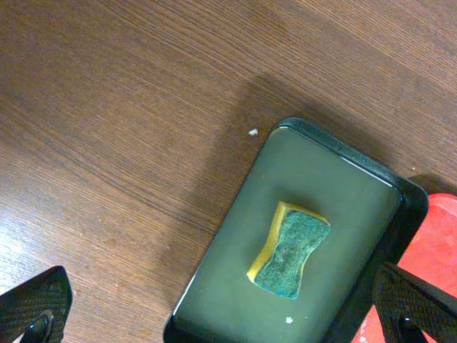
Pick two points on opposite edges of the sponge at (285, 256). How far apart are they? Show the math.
Real size ≈ 9.6 cm
Opposite edges: (270, 291), (307, 209)
Size in the image = √((307 − 270)² + (291 − 209)²) = 90 px
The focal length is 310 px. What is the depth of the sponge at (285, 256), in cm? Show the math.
Distance = focal length × real size ÷ size in the image = 310 × 9.6 ÷ 90 = 33.1 cm
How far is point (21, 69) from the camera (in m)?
0.315
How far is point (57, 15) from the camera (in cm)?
31.2
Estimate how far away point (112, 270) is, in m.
0.343
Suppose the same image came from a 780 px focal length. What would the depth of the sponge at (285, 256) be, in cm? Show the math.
Distance = focal length × real size ÷ size in the image = 780 × 9.6 ÷ 90 = 83.2 cm
